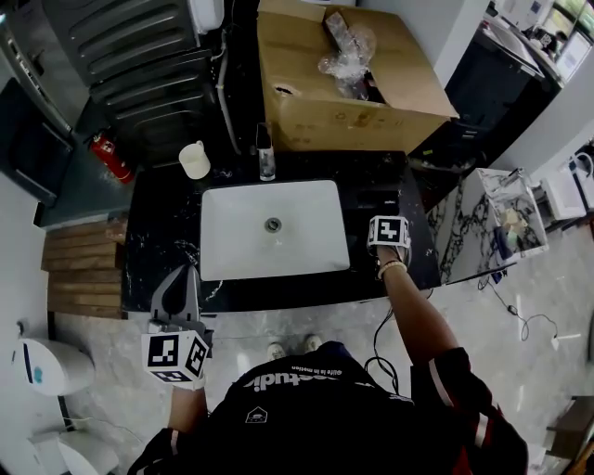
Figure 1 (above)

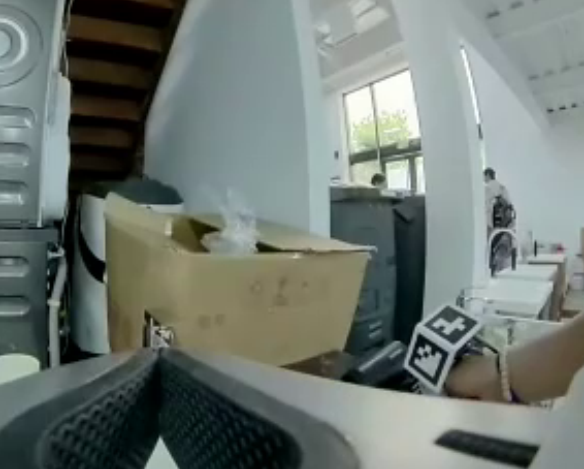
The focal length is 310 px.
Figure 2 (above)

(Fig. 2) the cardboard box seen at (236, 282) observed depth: 0.6 m.
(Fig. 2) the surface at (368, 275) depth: 1.5 m.
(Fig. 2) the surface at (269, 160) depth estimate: 1.2 m.
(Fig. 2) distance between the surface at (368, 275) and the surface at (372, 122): 5.1 m.
